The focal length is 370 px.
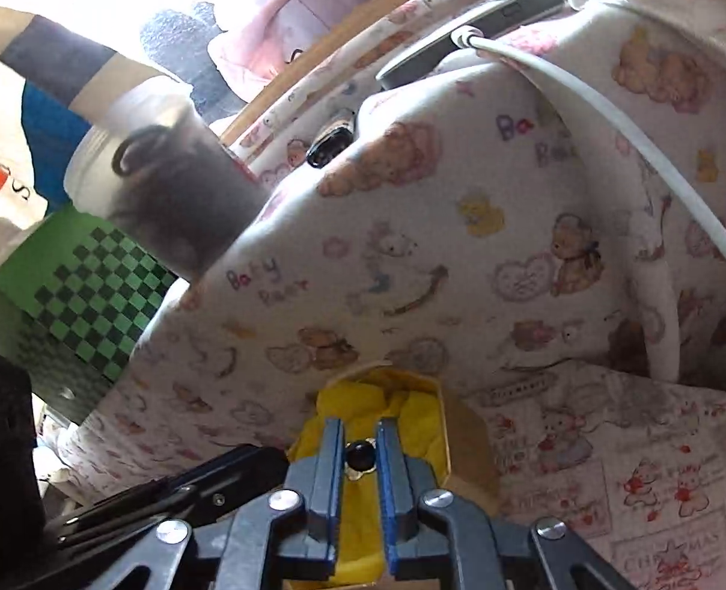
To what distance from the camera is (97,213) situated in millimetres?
176

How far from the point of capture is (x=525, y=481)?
140 millimetres

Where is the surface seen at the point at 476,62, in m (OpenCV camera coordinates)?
(0.038, -0.080, 0.103)

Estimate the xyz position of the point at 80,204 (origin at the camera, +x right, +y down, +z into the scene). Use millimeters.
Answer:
(-164, -58, 165)

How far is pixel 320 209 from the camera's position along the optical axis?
0.444ft

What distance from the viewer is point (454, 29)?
0.12m

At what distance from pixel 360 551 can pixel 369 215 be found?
14.6 centimetres

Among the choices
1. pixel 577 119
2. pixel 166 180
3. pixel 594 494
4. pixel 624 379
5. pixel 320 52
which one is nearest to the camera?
pixel 577 119

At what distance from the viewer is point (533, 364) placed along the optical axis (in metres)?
0.18

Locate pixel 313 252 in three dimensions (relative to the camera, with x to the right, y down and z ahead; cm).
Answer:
(-2.0, -1.7, 14.6)

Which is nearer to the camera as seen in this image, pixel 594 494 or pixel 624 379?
pixel 594 494

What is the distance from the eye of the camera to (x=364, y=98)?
19.8 centimetres

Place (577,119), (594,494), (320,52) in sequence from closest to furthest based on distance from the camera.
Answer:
(577,119)
(594,494)
(320,52)

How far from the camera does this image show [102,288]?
0.777 feet

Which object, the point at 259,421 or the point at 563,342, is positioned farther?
the point at 259,421

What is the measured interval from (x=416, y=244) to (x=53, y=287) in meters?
0.26

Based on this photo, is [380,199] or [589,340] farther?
[589,340]

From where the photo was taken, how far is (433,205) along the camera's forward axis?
12.8cm

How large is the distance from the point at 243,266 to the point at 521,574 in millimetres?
153

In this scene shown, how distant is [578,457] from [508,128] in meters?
0.14

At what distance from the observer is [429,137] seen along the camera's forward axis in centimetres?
11.4

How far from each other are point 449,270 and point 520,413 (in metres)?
0.09

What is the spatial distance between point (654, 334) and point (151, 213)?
25.0 centimetres
